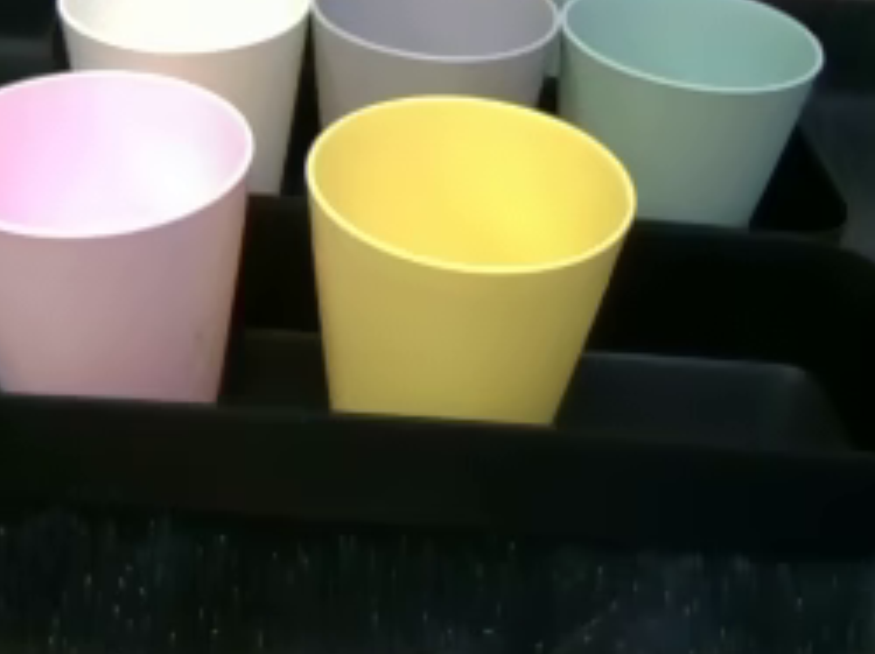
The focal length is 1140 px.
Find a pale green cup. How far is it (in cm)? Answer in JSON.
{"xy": [673, 26], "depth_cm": 37.2}
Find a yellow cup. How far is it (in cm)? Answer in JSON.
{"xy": [470, 194], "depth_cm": 30.6}
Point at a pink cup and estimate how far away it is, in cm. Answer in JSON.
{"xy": [82, 162], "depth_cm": 29.9}
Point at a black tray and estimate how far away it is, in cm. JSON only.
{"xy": [796, 386], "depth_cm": 34.0}
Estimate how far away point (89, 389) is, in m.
0.267
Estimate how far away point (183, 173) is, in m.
0.297
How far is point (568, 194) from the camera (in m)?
0.290
